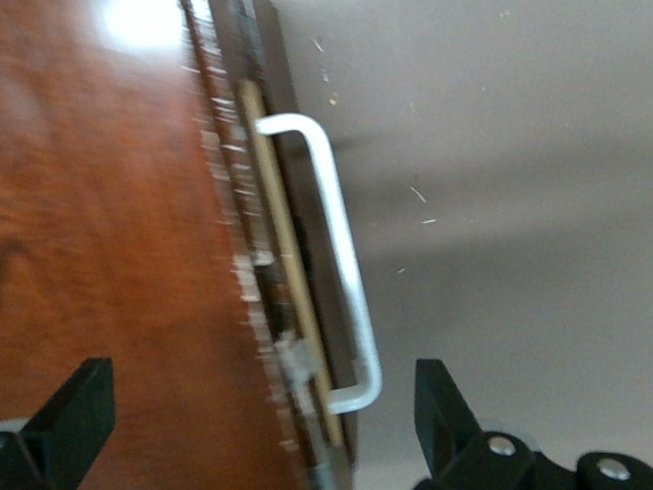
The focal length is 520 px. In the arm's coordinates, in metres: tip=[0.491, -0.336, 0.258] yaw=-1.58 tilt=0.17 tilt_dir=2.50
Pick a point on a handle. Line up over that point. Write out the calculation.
Handle: at (344, 400)
Where the gripper would land: (294, 265)
Error right in the image ≈ 0.024 m
Error up in the image ≈ -0.081 m
Image right, in the arm's axes = (cos(yaw), sin(yaw)) = (cos(-1.58), sin(-1.58)) = (-0.009, -1.000)
Image up, in the arm's axes = (-sin(yaw), cos(yaw)) = (1.000, -0.009)
Move = error right · image right + error up · image up = 0.024 · (-0.009, -1.000) + (-0.081) · (1.000, -0.009) = (-0.081, -0.023) m
New position = tip + move = (0.491, -0.336) + (-0.081, -0.023) = (0.410, -0.359) m
Length of the move = √((-0.081)² + (-0.023)²) = 0.084 m
Lined up to begin with (within 0.02 m)? 0.084 ≥ 0.02, so no
